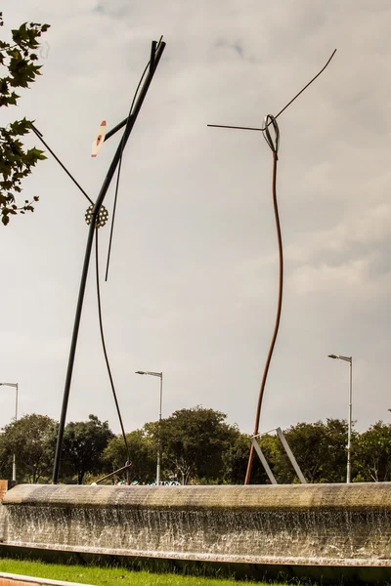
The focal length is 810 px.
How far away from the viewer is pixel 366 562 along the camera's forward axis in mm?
9250

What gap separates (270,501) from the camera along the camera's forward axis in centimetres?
1034

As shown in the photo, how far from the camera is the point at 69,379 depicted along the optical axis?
52.0 ft

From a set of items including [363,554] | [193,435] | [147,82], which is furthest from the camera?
[193,435]

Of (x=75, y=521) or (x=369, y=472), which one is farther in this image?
(x=369, y=472)

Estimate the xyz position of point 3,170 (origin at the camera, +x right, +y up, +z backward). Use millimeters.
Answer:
(-1831, 1170, -7762)

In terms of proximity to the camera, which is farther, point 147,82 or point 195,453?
point 195,453

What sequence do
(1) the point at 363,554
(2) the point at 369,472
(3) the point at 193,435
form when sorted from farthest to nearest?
(3) the point at 193,435
(2) the point at 369,472
(1) the point at 363,554

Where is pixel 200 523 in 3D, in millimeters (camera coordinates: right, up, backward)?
(74, -3166, -11195)

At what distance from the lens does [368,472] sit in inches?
1877

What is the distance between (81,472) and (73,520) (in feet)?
186

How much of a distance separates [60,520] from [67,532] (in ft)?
0.89

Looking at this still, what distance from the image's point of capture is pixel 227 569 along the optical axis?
34.3 ft

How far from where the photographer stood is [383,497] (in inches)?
366

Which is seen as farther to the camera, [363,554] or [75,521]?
[75,521]

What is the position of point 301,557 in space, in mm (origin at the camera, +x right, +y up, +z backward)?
(1300, -3240, -9977)

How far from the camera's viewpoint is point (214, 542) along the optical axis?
11.0 m

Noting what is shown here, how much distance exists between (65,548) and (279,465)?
44.3 metres

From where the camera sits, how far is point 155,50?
16469 mm

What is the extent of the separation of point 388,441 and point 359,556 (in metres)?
37.7

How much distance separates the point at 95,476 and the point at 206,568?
69613mm

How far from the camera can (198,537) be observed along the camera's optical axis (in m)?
11.2

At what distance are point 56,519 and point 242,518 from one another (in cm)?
402
